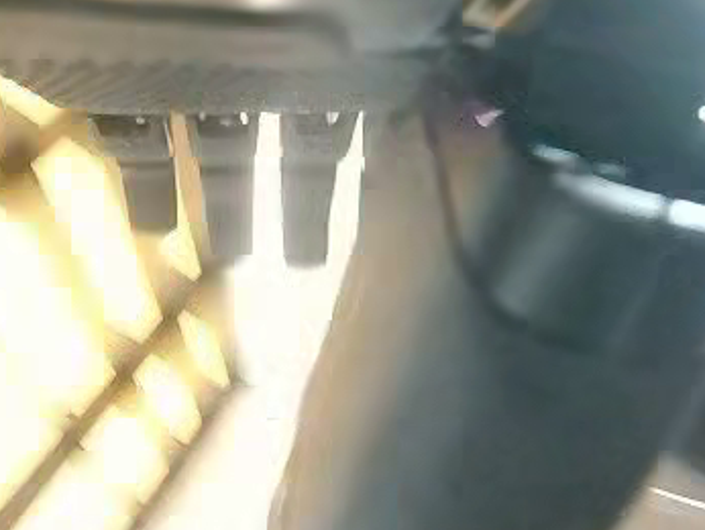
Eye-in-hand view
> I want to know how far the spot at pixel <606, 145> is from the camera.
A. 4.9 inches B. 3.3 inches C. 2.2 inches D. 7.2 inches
C. 2.2 inches
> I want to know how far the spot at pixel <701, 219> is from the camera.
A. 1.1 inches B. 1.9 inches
B. 1.9 inches
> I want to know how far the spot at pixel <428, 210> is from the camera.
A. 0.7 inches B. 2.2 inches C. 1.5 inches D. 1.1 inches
B. 2.2 inches
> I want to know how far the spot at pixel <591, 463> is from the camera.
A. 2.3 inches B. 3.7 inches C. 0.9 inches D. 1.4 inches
A. 2.3 inches
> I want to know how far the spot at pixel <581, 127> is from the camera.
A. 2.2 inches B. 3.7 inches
A. 2.2 inches
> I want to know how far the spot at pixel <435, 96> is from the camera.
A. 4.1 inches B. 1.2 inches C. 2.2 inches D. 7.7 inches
C. 2.2 inches
